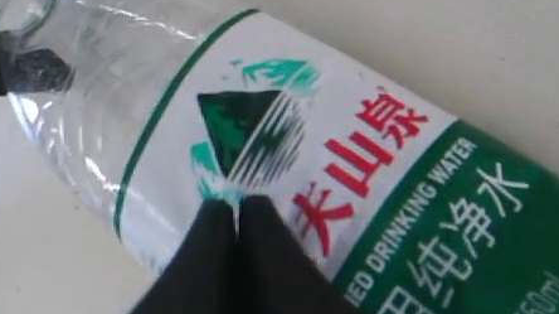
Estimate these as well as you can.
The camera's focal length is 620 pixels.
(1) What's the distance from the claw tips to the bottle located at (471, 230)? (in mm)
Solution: 43 mm.
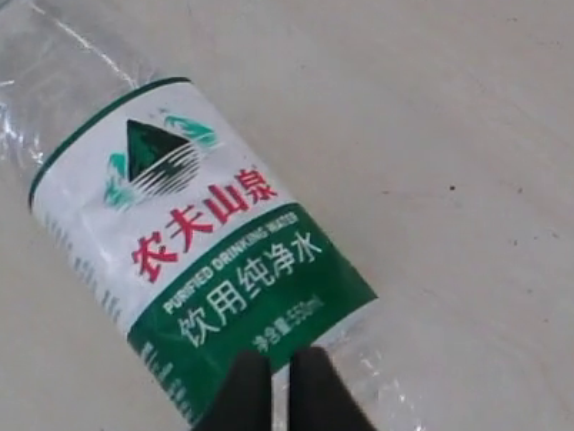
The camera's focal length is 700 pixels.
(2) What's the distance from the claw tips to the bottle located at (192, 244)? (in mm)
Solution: 79 mm.
